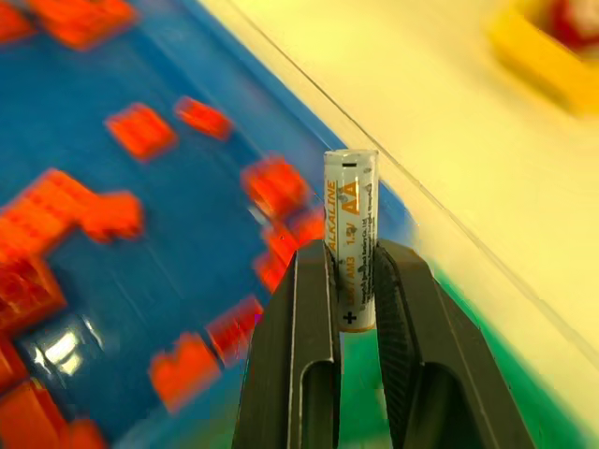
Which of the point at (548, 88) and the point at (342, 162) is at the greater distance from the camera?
the point at (548, 88)
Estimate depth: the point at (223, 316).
207mm
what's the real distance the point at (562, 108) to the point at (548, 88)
26mm
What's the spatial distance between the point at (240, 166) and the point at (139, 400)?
153mm
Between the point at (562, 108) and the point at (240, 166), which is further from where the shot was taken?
the point at (562, 108)
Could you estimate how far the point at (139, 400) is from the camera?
180mm
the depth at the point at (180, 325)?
202mm
